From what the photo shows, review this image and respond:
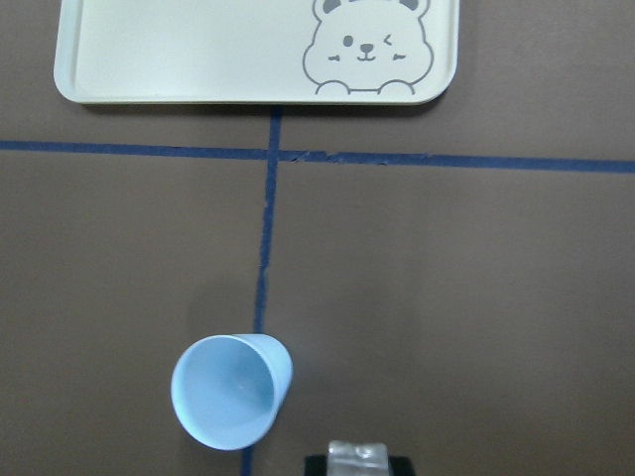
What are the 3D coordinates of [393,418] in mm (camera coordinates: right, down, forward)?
(60, 148, 371)

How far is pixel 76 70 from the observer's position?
45.7 cm

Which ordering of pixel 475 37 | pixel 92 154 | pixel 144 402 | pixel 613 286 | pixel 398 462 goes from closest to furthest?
pixel 398 462
pixel 613 286
pixel 475 37
pixel 144 402
pixel 92 154

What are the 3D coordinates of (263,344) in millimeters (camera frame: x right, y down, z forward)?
(-42, 81, 345)

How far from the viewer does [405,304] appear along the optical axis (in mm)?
376

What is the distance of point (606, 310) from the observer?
345 millimetres

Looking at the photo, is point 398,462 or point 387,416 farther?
point 387,416

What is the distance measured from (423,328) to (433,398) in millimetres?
55

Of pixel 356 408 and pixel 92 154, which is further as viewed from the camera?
pixel 92 154

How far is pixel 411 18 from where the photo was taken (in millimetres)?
390

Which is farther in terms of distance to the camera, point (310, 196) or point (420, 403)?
point (310, 196)

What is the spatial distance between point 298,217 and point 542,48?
0.793 ft

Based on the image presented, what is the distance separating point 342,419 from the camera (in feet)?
1.242

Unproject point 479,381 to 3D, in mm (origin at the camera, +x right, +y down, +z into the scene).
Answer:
(126, 114, 360)

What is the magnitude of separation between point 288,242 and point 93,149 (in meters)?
0.218

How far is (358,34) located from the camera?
39.8cm

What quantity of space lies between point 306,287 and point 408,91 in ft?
0.611

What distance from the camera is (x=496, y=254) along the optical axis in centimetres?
36.4

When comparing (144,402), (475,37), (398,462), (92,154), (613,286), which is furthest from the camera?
(92,154)

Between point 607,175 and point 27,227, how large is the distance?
1.719ft

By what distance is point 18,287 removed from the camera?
1.485ft

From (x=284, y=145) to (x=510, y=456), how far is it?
312 millimetres

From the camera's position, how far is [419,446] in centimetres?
36.5
